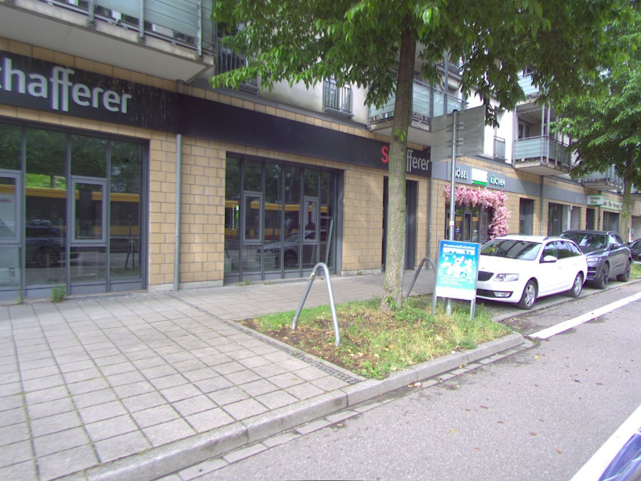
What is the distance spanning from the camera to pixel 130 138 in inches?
319

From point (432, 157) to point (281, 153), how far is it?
167 inches

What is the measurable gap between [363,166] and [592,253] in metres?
6.97

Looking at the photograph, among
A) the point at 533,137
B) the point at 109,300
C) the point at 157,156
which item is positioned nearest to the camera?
the point at 109,300

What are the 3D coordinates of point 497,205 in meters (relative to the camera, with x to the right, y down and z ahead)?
(7.65, -1.47, 17.03)

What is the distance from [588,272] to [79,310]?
36.6 feet

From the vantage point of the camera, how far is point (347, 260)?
11447mm

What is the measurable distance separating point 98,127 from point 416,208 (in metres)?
9.65

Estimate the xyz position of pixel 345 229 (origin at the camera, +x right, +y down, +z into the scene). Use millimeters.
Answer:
(708, -299, 11397)

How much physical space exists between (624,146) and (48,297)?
2035 centimetres

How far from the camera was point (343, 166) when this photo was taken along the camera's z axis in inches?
442

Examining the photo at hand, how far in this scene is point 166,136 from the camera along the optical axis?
8.13 meters

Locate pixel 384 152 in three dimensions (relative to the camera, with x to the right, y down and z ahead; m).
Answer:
(1.94, -2.56, 12.02)

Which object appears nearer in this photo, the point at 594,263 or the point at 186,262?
the point at 186,262

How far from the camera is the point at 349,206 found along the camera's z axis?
11.5 meters

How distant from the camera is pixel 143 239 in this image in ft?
27.3

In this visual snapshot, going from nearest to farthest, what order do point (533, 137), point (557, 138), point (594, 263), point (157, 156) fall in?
point (157, 156), point (594, 263), point (533, 137), point (557, 138)

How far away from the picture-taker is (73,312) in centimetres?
617

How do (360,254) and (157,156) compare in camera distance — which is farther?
(360,254)

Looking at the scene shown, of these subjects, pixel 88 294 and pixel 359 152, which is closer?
pixel 88 294

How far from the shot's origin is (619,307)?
8544mm

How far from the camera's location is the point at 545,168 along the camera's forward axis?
18.3 meters

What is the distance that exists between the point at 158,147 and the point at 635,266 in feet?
59.5
